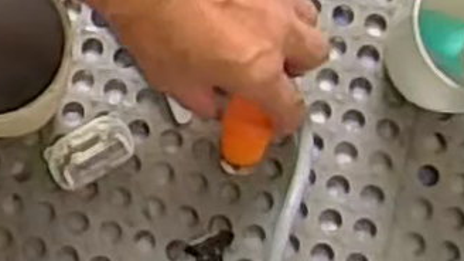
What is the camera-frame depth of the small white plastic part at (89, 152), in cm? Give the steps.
Edges: (50, 174), (130, 129)
Actual size across the line of sight ~ 5.2 cm
Size in pixels = sqrt((130 - 50)**2 + (174 - 129)**2) = 92 px
Focal length ~ 980 px
Distance = focal length * actual size / size in pixels = 980 * 5.2 / 92 = 55.4 cm
